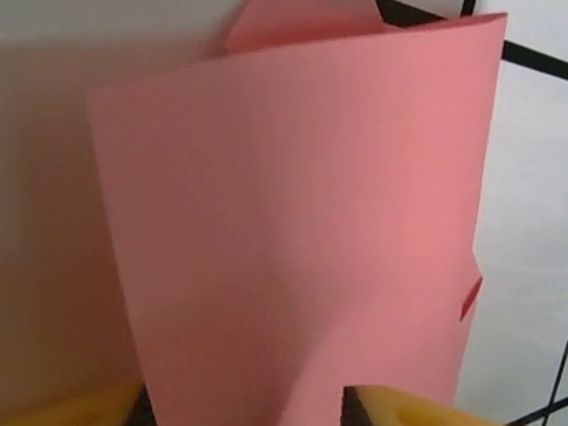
Prompt: Which is nearer to us in this shot, the spot at pixel 286,233 or the spot at pixel 0,106?
Response: the spot at pixel 0,106

Prompt: Which one's further back, the spot at pixel 380,251 or the spot at pixel 342,93?
Response: the spot at pixel 380,251

Prompt: i need the depth for the spot at pixel 435,263
Give it in cm.
Response: 13.3 centimeters

Prompt: How far is the spot at pixel 423,200 from where the picture was taken in cm?
Response: 12.1 centimeters

Prompt: The spot at pixel 441,245 — depth in cm?
Response: 13.2 centimeters

Prompt: How far from the spot at pixel 435,263 is the spot at pixel 380,251 in cm?
Response: 2.1 centimeters

